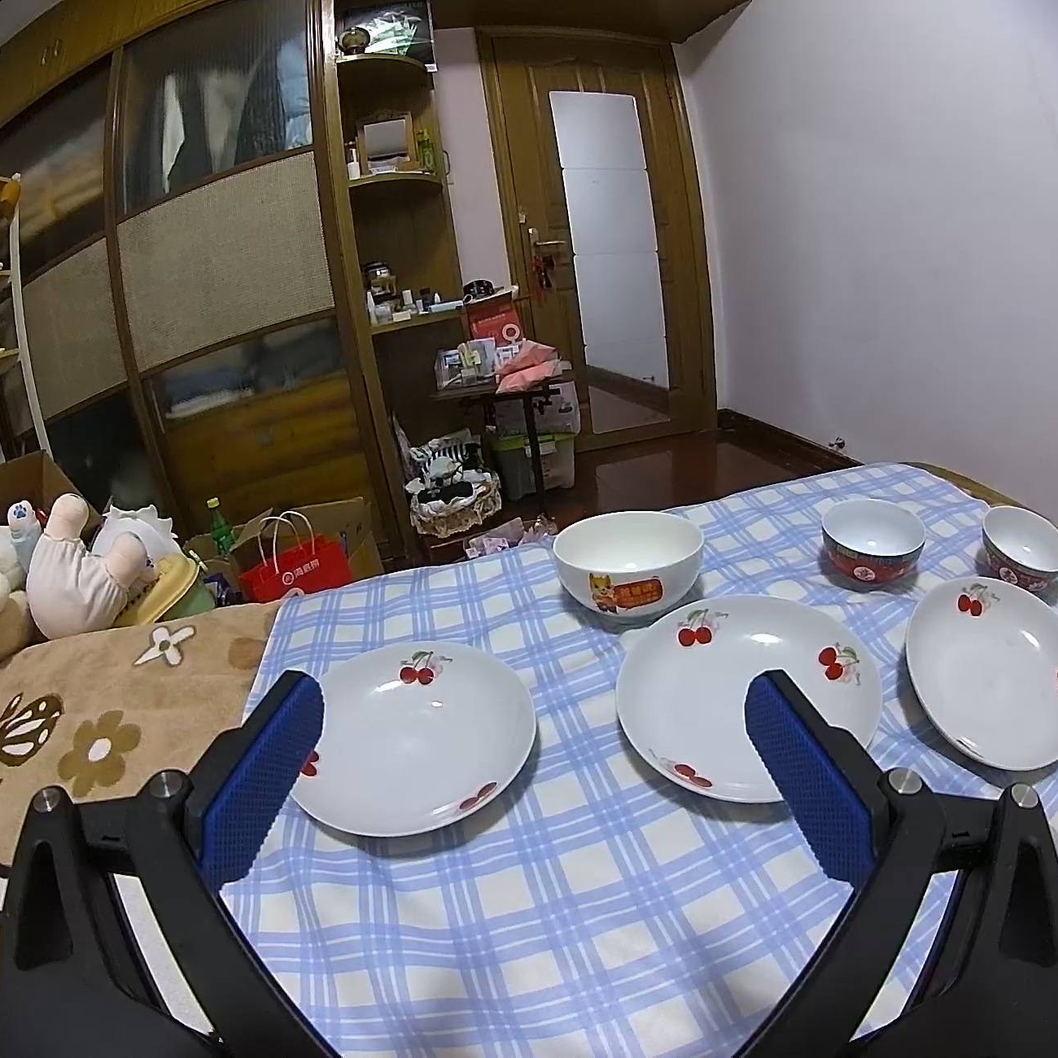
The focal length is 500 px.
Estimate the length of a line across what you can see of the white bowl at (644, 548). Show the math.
Physical span ≈ 12.0 cm
Opposite edges: (555, 564), (700, 564)
Apparent span = 700 − 555 = 145 px
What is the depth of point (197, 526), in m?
1.339
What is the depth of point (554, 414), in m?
1.665
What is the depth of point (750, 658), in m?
0.351
